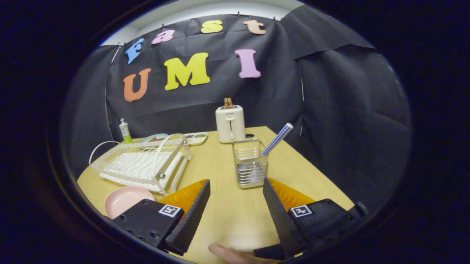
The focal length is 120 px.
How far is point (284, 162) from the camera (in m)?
0.332
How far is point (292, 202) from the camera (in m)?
0.080
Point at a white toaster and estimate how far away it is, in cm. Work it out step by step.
Location: (229, 116)
Endpoints: (216, 125), (244, 122)
Size in pixels = √((244 − 216)² + (125 − 122)²) = 28 px
True size ≈ 11.9 cm
Depth = focal length × true size ÷ size in pixels = 120 × 11.9 ÷ 28 = 51.0 cm
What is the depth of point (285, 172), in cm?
28.1
